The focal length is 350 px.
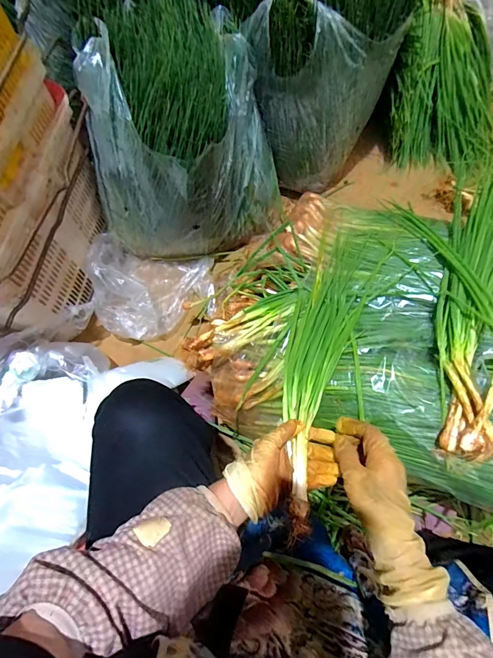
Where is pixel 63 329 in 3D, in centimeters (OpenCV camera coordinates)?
(-40.8, 0.1, 78.6)

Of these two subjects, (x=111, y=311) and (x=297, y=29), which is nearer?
(x=297, y=29)

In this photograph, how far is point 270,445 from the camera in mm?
408

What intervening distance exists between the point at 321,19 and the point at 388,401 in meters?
0.660

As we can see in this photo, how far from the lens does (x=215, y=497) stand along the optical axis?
376mm

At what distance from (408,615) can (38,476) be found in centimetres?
52.9

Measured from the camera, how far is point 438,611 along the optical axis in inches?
11.67

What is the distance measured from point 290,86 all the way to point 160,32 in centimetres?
29.7

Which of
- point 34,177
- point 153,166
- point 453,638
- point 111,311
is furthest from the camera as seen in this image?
point 111,311

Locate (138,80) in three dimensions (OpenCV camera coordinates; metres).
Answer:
(-0.195, -0.448, 0.635)

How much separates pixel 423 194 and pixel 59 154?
89.4cm

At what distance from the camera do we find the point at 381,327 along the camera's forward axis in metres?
0.534

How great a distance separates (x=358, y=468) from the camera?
14.67 inches

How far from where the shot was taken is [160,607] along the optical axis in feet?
1.058

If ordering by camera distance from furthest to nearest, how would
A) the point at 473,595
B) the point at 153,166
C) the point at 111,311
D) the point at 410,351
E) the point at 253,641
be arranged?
the point at 111,311
the point at 153,166
the point at 410,351
the point at 473,595
the point at 253,641

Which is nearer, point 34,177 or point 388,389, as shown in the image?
point 388,389

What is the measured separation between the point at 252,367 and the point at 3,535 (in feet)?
1.449

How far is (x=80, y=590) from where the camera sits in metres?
0.289

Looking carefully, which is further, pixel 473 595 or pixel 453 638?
pixel 473 595

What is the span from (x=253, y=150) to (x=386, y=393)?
0.592 metres

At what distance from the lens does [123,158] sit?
69.9cm

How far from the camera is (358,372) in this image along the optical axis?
506 mm

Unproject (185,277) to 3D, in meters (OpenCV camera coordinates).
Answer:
(-0.153, -0.129, 0.879)
